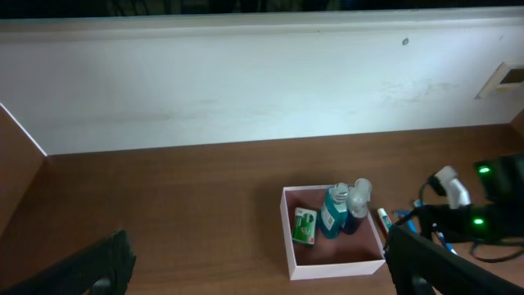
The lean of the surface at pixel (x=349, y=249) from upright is 89°.
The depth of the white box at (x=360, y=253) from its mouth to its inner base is 91 mm.
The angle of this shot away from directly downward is 43°.
